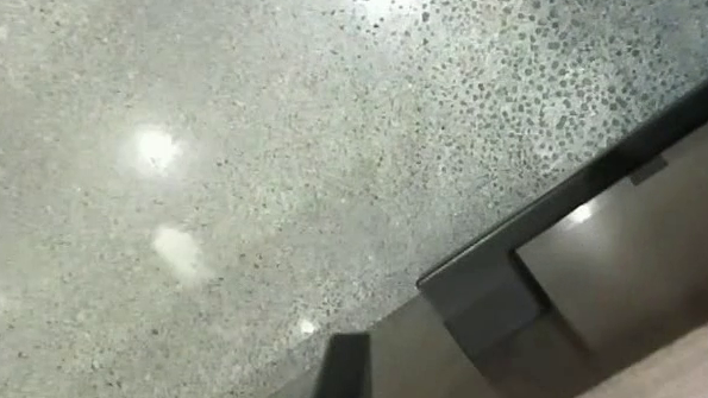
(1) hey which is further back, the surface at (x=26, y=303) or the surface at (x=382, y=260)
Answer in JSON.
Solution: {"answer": "surface at (x=26, y=303)"}
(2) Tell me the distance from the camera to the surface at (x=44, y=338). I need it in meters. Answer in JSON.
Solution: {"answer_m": 1.37}
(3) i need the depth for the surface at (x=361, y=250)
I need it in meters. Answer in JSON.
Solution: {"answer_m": 1.16}
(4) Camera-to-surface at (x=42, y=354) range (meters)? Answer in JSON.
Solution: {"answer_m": 1.38}
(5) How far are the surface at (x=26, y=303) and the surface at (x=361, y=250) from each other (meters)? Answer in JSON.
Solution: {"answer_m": 0.54}
